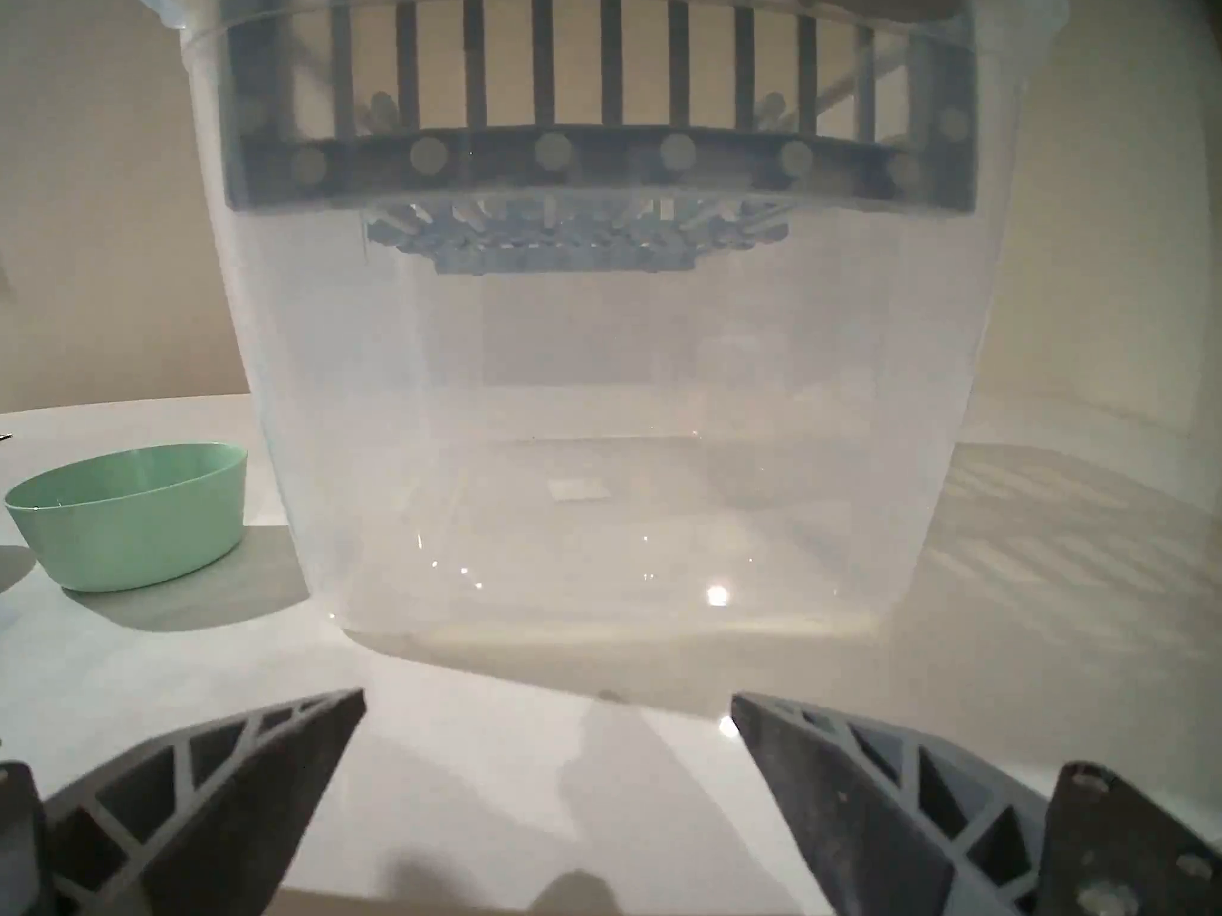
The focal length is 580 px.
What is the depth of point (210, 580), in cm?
25.9
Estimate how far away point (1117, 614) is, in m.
0.211
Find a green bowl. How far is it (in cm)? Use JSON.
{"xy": [135, 517], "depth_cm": 23.0}
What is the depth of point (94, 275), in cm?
108.1
